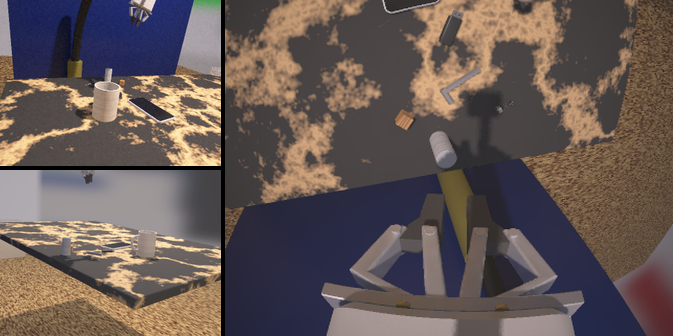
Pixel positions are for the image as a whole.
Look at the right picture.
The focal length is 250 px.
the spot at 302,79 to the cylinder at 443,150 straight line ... 23.3 cm
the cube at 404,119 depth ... 35.8 cm
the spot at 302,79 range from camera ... 30.3 cm
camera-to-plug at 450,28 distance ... 30.4 cm
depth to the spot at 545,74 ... 38.2 cm
